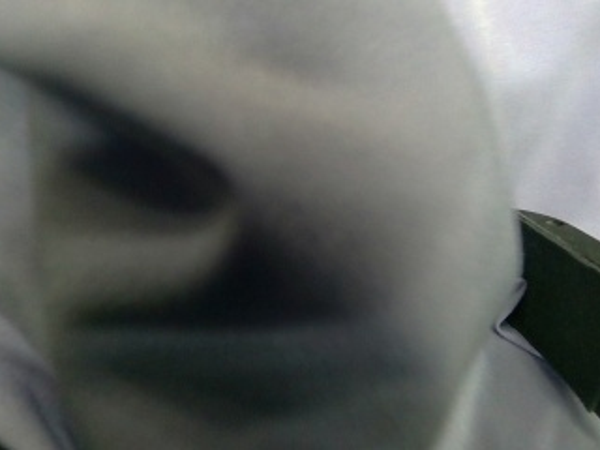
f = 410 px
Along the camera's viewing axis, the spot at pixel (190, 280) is 11 centimetres out.
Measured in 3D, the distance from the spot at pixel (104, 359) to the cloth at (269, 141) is 7 centimetres.
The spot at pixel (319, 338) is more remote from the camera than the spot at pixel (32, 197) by 2 centimetres.
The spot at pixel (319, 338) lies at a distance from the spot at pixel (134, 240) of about 6 centimetres.
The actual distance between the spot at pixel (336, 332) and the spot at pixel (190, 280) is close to 4 centimetres.
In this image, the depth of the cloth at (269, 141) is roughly 11 centimetres.
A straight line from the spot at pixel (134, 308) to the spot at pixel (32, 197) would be 4 centimetres long.
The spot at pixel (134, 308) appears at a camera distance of 10 centimetres.
